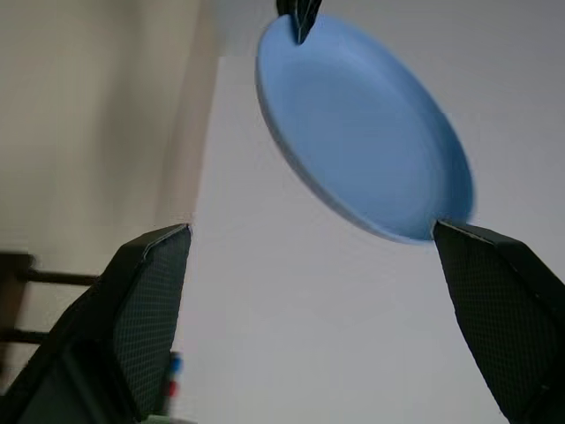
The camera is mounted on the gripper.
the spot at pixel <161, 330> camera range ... 7.7 cm
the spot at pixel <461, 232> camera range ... 8.7 cm
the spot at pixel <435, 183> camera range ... 29.2 cm
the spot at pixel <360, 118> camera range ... 29.0 cm
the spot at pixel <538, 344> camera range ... 6.1 cm
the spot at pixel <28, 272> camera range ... 23.2 cm
